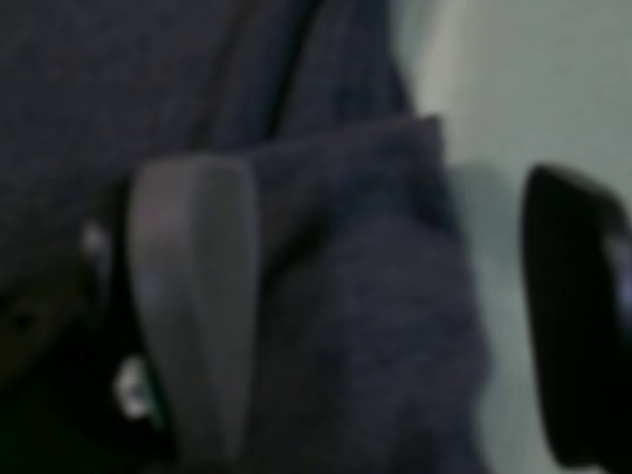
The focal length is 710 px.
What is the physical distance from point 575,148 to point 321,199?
77 mm

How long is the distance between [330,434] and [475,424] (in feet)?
0.137

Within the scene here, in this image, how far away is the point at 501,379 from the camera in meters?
0.199

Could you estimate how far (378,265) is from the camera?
209 mm

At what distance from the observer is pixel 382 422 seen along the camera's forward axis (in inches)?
7.89

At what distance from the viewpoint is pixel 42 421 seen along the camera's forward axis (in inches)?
3.03

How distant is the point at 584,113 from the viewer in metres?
0.205

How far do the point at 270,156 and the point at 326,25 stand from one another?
0.045 metres

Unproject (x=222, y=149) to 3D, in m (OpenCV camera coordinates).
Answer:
(-0.028, -0.027, 0.229)

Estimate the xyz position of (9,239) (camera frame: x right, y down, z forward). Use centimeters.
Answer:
(-10.2, 0.1, 25.1)

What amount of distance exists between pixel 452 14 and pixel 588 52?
4.3cm

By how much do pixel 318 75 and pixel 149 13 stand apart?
2.61 inches

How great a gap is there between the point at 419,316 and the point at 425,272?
13mm

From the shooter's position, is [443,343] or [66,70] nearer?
[443,343]

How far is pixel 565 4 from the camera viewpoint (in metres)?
0.212

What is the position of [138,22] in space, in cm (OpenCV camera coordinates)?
(-5.9, -7.2, 25.0)

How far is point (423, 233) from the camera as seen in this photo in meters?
0.209

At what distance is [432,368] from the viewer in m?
0.201

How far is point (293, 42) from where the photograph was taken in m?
0.231
